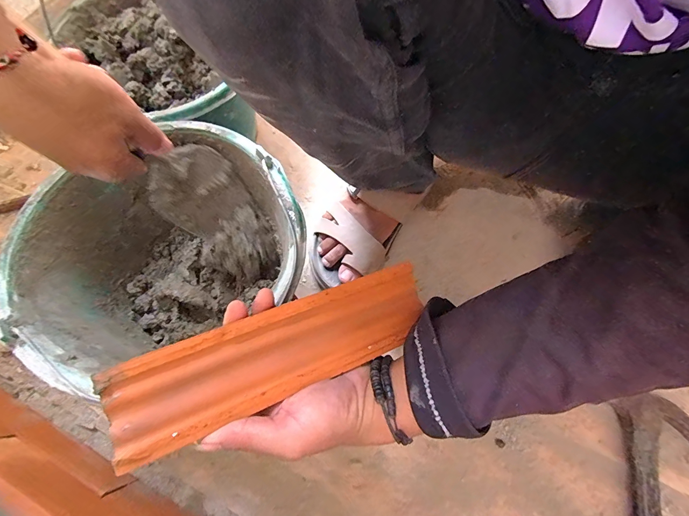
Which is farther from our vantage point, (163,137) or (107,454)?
(107,454)

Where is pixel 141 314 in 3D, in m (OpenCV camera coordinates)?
(-0.249, 0.070, 0.413)

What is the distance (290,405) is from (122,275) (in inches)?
12.23

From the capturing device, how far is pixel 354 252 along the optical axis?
43.7 centimetres

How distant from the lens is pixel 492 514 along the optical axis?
36.6cm

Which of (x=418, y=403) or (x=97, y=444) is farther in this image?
(x=97, y=444)

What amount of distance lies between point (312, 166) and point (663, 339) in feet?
1.556

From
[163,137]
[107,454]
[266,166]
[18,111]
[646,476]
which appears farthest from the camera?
[107,454]

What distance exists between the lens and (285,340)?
0.795 feet

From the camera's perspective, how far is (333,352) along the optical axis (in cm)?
24.9

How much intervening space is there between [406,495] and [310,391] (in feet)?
0.805

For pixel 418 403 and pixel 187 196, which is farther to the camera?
pixel 187 196

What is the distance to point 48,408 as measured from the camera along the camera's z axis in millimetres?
420

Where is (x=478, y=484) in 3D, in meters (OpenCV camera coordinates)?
(0.151, 0.255, 0.378)

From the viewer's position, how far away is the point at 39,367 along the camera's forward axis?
10.37 inches

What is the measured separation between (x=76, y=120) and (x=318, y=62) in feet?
0.526

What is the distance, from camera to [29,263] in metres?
0.314

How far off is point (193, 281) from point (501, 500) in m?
0.432

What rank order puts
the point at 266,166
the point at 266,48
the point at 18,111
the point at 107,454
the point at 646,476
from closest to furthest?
the point at 266,48 < the point at 18,111 < the point at 266,166 < the point at 646,476 < the point at 107,454

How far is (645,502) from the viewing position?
0.353 m

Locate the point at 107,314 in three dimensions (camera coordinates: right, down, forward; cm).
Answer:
(-26.2, 6.3, 37.4)

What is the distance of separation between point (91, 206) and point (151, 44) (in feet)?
0.711

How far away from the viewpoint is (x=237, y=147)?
1.145 ft
